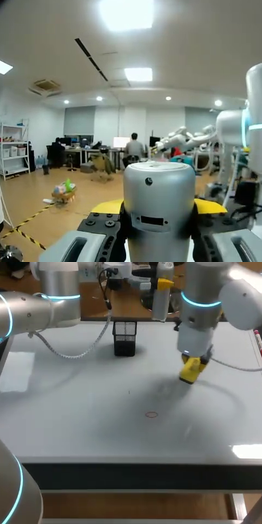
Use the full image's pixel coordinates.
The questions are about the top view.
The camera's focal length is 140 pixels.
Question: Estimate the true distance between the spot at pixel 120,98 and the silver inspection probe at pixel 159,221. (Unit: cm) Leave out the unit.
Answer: 472.9

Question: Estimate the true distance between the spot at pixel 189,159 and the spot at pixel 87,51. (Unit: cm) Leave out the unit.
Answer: 241.3

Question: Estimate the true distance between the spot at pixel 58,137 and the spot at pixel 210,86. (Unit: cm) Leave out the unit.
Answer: 570.9

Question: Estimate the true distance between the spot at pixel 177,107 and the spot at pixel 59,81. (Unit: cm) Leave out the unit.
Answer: 405.1

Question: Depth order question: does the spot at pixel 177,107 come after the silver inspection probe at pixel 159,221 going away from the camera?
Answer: Yep.

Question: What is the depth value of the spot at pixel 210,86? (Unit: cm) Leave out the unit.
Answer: 310.3

